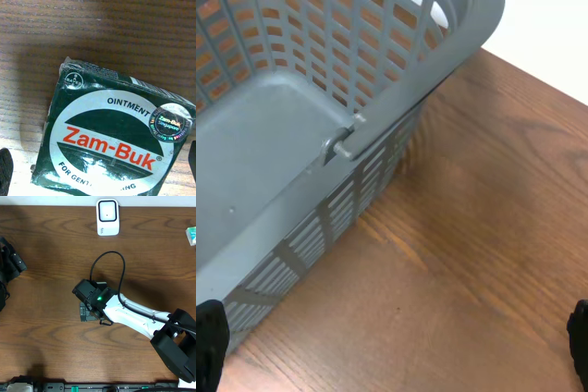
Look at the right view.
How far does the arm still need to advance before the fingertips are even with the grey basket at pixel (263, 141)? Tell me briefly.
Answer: The axial distance from the jaws to the grey basket at pixel (263, 141) is 369 mm.
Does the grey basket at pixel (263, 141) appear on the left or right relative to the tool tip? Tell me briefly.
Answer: To center on the grey basket at pixel (263, 141), the arm must translate left.
